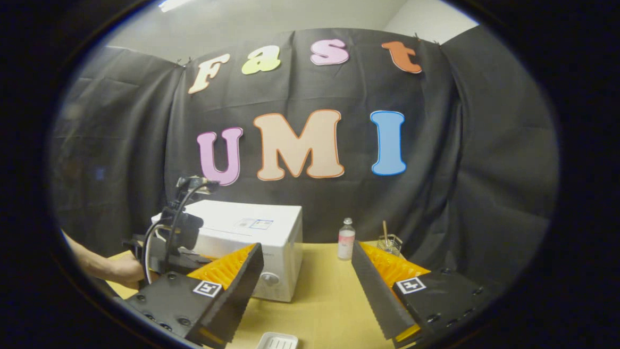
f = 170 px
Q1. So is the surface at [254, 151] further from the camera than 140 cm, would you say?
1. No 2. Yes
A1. 1. No

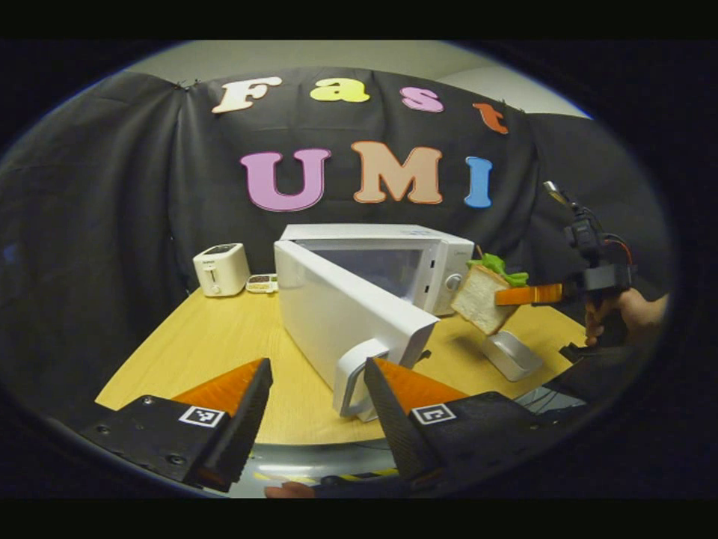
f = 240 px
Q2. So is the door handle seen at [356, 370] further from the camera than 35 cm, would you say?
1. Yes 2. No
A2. 2. No

